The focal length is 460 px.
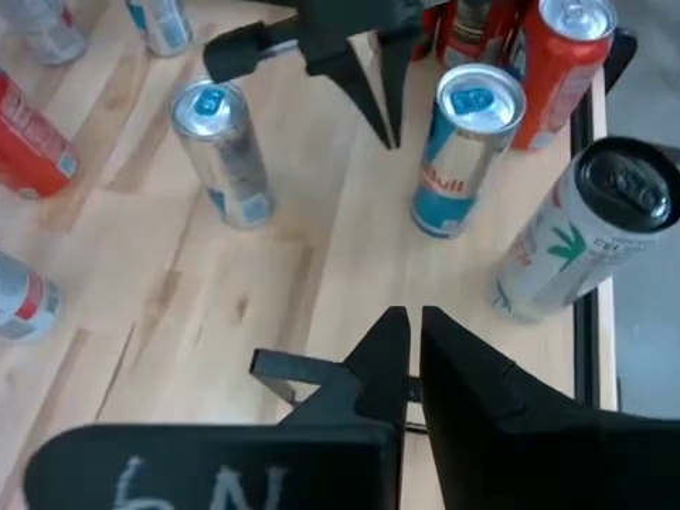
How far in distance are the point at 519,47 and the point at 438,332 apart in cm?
31.1

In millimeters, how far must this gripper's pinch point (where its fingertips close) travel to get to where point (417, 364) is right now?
223

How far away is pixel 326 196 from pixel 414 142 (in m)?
0.096

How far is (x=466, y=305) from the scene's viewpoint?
345 mm

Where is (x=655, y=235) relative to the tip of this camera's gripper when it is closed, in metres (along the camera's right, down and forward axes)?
(0.126, -0.026, 0.092)

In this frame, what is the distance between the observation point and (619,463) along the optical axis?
0.113 ft

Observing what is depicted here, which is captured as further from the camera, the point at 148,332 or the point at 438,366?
the point at 148,332

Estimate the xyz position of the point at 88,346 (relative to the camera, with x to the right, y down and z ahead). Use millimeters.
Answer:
(-203, 74, 388)

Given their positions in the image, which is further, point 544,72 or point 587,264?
point 544,72

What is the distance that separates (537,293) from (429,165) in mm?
107

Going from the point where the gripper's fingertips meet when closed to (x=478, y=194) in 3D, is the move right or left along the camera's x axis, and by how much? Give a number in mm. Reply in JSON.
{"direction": "right", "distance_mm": 77}

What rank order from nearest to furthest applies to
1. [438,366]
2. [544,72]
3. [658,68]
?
[438,366], [544,72], [658,68]

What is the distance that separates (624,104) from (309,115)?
1.505 metres

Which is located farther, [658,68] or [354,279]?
[658,68]

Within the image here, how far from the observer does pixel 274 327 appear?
389 millimetres

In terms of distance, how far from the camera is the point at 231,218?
0.407 metres

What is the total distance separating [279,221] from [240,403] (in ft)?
0.528

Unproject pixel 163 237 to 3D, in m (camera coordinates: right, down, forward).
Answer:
(-0.157, -0.016, 0.426)

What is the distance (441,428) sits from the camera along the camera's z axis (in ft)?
0.267

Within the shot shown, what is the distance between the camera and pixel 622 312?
1220 millimetres

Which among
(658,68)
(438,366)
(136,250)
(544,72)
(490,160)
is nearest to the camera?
(438,366)

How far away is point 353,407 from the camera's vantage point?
0.062m

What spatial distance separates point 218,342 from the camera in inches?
15.19

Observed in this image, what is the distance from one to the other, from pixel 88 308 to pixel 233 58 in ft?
0.842

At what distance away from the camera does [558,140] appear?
402 millimetres

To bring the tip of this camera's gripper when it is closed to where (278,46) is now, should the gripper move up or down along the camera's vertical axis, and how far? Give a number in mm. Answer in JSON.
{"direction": "up", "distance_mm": 141}

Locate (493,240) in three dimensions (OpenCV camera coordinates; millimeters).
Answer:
(125, -12, 366)
